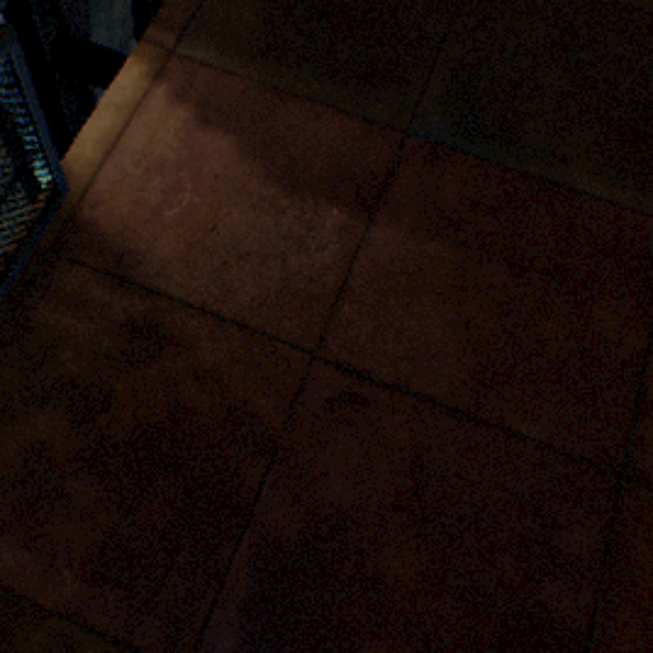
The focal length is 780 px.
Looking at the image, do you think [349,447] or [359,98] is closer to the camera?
[349,447]

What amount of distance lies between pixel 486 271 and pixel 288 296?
1051mm

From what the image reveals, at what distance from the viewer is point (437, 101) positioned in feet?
15.1

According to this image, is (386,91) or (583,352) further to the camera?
(386,91)

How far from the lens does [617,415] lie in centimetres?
392

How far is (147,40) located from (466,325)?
8.35ft

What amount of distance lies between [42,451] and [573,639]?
97.2 inches

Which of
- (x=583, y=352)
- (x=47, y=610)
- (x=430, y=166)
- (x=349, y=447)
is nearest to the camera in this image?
(x=47, y=610)

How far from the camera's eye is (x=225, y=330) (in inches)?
153

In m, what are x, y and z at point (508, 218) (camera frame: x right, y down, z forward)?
(0.97, -0.60, 4.32)

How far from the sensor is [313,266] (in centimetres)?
407

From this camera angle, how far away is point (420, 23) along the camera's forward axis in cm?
485

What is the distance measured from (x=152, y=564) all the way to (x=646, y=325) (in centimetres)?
271

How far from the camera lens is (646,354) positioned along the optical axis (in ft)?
13.4

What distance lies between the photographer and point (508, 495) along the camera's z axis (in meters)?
3.70

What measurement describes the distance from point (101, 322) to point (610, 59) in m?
3.44

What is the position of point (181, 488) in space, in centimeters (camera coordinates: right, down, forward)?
(-67, 73, 354)

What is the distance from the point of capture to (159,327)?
12.6ft

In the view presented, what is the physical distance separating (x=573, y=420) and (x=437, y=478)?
0.74m

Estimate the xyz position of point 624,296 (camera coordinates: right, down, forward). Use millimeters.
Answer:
(1530, -169, 4199)

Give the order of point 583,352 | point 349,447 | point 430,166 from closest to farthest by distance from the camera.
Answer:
point 349,447
point 583,352
point 430,166

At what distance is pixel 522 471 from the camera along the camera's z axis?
148 inches

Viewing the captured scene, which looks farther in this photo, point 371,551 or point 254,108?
point 254,108
